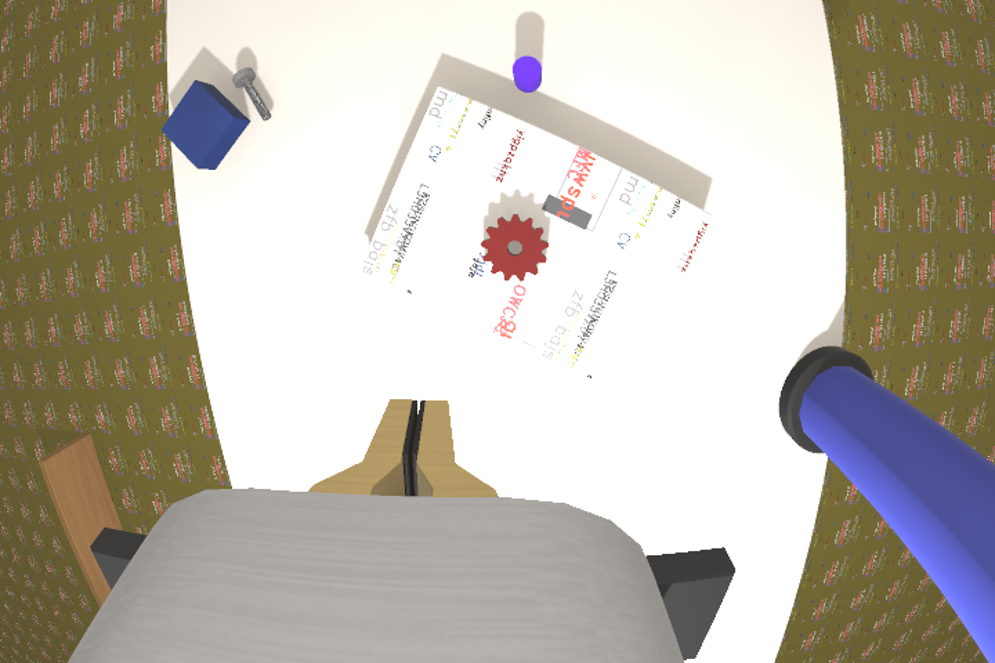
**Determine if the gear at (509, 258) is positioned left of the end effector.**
no

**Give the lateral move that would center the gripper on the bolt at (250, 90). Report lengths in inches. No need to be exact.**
6 inches left

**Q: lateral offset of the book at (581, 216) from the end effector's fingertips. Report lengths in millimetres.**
88 millimetres right

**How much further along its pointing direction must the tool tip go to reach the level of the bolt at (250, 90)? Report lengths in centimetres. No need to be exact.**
32 centimetres

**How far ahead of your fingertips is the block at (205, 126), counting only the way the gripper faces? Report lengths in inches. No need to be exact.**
12 inches

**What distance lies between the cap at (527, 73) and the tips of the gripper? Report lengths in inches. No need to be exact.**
12 inches

